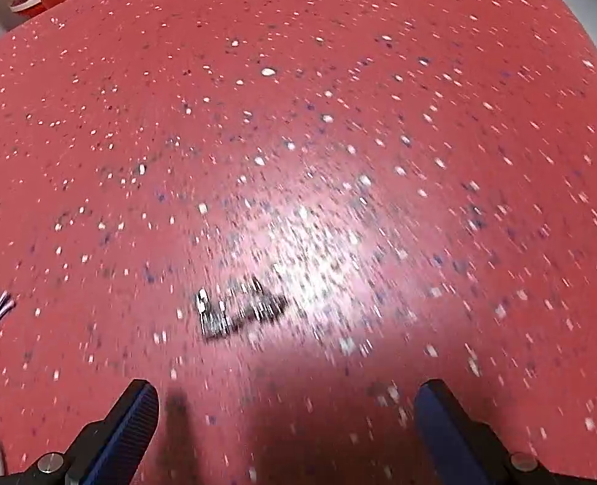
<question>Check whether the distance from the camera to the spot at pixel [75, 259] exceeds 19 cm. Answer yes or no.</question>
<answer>No</answer>
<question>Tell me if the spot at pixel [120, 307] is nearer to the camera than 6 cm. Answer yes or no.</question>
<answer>No</answer>
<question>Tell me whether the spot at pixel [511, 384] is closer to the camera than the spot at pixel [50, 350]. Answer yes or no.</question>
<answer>Yes</answer>
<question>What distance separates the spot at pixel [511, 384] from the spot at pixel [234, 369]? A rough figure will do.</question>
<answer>10 cm</answer>
